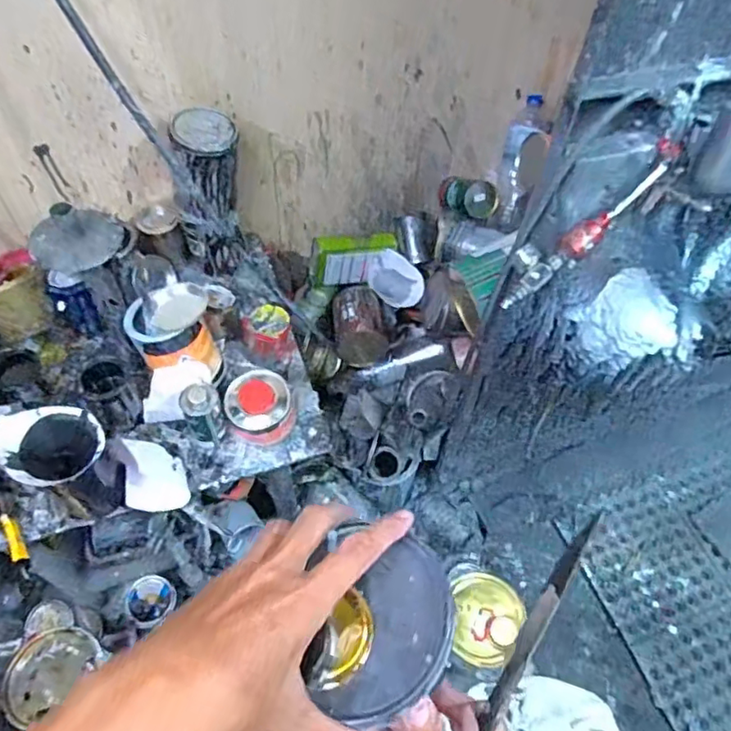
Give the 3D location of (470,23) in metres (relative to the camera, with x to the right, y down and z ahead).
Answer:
(0.181, -0.588, 1.004)

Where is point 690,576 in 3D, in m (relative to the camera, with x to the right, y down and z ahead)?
(0.736, 0.478, 1.325)

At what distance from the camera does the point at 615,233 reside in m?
0.714

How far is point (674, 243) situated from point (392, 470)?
0.709 metres

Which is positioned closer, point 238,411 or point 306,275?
point 238,411

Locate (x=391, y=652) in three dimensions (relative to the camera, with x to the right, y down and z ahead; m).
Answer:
(0.015, 0.171, 0.349)

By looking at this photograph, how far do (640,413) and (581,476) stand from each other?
0.679 feet

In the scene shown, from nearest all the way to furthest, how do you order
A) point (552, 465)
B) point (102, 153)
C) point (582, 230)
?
1. point (582, 230)
2. point (102, 153)
3. point (552, 465)

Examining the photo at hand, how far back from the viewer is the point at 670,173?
707 mm

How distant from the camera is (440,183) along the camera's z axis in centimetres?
123.1

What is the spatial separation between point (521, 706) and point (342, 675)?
996mm

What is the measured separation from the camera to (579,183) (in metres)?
0.687

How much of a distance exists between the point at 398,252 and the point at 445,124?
26.7cm

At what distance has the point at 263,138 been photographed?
1.008 metres

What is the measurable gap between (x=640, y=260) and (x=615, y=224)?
5.3 centimetres

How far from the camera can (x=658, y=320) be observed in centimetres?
64.2

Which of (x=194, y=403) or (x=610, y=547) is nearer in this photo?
(x=194, y=403)

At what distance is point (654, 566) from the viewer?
1334 mm

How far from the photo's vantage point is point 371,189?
118.0 centimetres

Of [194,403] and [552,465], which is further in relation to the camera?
[552,465]

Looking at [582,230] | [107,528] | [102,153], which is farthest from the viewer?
[107,528]

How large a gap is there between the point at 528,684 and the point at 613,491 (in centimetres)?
50.0

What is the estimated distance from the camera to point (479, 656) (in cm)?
104.5
